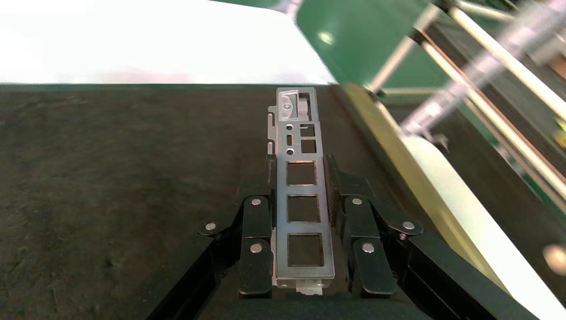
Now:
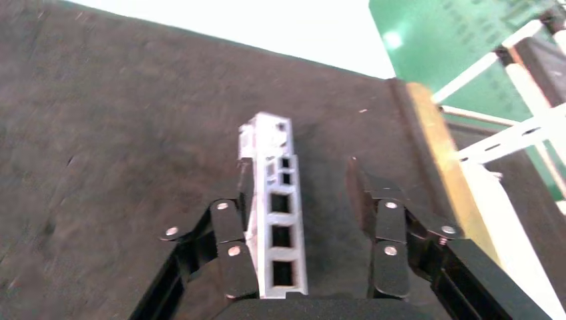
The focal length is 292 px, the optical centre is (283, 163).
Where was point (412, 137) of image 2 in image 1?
[356, 126]
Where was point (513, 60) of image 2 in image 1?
[425, 38]
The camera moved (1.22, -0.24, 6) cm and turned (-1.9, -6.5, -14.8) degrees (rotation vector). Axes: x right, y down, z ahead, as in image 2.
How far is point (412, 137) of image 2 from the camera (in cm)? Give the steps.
Same point in image 1: (356, 126)
Lens distortion: small
Corrected for the turn = (356, 126) rotated by (1.9, 6.5, 14.8) degrees = (401, 140)
Disparity in x = 401 - 412 = -11 px
Pixels from centre = 401 - 283 = 118 px
Depth = (focal length · move right - pixels from centre · move ahead) / disparity = (292 · 1.22 - 118 · 6) / (-11) = (356.24 - 708) / (-11) = -351.76 / (-11) = 32.0 cm
